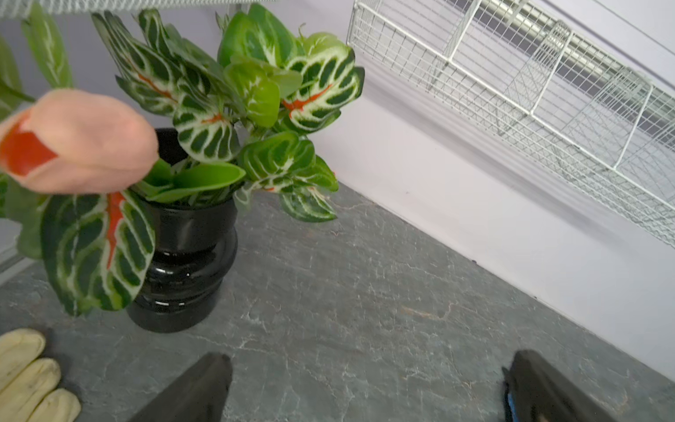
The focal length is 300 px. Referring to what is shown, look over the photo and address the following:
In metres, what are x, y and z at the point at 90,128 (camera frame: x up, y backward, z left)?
(0.026, -0.104, 0.080)

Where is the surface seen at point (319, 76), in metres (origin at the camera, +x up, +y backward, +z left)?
(0.080, -0.187, 0.011)

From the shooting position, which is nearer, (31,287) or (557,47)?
(31,287)

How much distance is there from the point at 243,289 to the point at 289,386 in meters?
0.121

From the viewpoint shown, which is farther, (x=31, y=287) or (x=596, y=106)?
(x=596, y=106)

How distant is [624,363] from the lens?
595 mm

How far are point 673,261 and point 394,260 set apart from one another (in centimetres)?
53.7

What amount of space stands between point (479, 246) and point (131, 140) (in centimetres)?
62.3

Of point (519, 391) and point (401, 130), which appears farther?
point (401, 130)

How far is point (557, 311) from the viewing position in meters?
0.632

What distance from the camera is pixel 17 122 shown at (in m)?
0.096

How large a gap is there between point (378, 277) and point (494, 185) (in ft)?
0.903

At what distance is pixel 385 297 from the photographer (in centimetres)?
46.8

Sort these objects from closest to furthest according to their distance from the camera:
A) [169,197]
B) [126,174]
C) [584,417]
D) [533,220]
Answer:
[584,417] < [126,174] < [169,197] < [533,220]

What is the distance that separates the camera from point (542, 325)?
570 millimetres

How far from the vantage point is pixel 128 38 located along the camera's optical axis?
0.175 meters

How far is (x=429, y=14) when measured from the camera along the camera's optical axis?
417 mm

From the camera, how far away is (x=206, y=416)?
9.4 cm

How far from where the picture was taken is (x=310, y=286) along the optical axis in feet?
1.414

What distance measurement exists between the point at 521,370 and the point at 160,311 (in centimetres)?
31.2

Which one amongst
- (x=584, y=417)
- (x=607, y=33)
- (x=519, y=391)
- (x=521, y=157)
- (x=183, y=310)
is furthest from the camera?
(x=521, y=157)

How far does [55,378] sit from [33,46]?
0.881 ft

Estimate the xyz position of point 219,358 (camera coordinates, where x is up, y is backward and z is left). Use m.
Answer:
(-0.044, -0.101, 0.037)
